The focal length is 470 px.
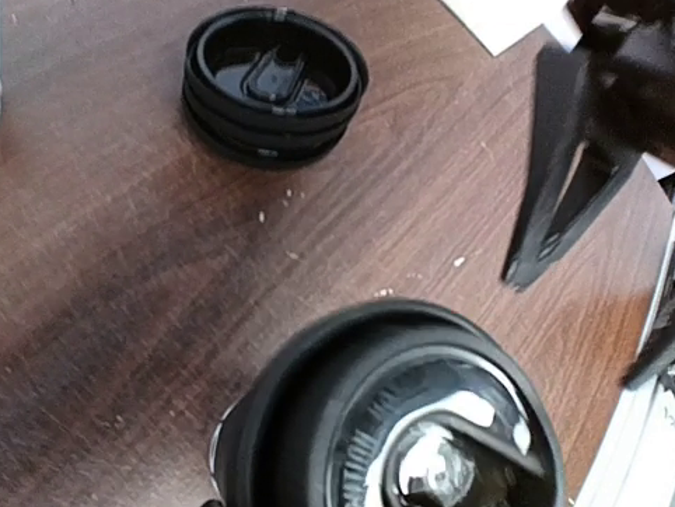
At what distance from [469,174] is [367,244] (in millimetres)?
108

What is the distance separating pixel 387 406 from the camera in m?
0.094

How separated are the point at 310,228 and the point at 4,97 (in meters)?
0.179

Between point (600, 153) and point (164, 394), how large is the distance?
197 millimetres

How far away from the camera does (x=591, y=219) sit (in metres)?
0.154

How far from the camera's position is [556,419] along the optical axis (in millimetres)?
278

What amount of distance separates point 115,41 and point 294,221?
14.9cm

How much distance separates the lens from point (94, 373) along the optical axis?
0.175m

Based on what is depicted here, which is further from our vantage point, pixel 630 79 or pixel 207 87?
pixel 207 87

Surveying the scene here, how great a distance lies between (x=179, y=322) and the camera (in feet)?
0.653

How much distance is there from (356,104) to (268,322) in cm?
11.1

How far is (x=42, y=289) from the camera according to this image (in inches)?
6.94

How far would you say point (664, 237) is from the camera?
0.446 metres

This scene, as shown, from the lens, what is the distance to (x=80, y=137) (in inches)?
8.08

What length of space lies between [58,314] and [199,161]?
0.102 meters

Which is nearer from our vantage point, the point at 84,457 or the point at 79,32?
the point at 84,457

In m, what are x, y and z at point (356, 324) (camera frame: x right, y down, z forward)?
(0.004, 0.016, 0.108)

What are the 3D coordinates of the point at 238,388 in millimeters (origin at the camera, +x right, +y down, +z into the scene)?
(-44, 60, 200)

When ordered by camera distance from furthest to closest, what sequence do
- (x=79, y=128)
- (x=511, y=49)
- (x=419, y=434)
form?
(x=511, y=49), (x=79, y=128), (x=419, y=434)

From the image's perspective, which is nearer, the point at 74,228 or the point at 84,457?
the point at 84,457

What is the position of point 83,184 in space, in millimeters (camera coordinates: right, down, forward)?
(-119, -34, 199)

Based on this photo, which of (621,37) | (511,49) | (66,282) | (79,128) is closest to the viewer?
(621,37)

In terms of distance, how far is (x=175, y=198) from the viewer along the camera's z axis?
8.57 inches
